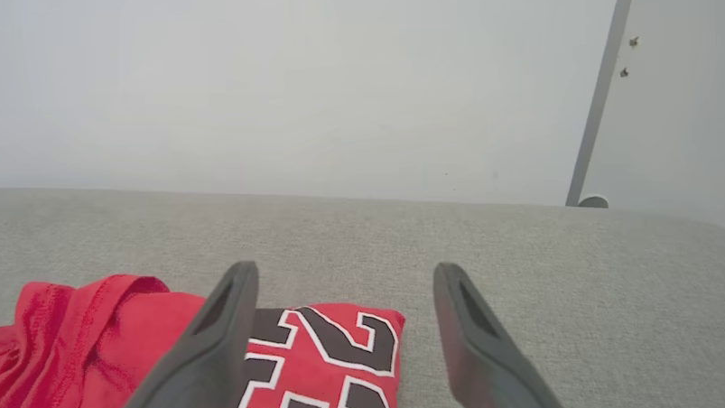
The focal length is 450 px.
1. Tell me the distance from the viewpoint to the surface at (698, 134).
23.4 in
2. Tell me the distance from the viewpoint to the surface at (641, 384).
10.4 in
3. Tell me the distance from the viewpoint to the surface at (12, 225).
16.5 in
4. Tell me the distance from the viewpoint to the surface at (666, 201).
25.4 in
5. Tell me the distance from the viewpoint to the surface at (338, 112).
23.4 in
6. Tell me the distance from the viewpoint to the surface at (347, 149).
24.4 in
